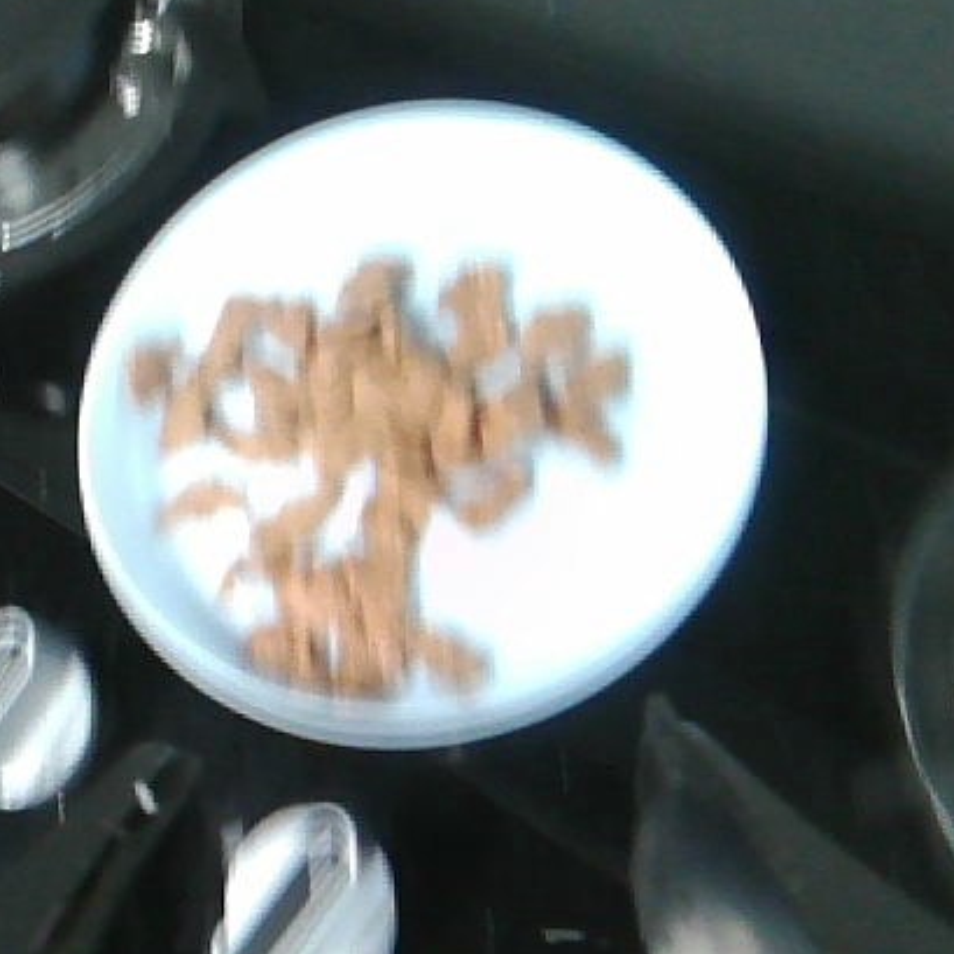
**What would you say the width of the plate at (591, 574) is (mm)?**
187 mm or so.

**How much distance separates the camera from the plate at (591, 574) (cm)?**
Estimated at 29.8 cm.

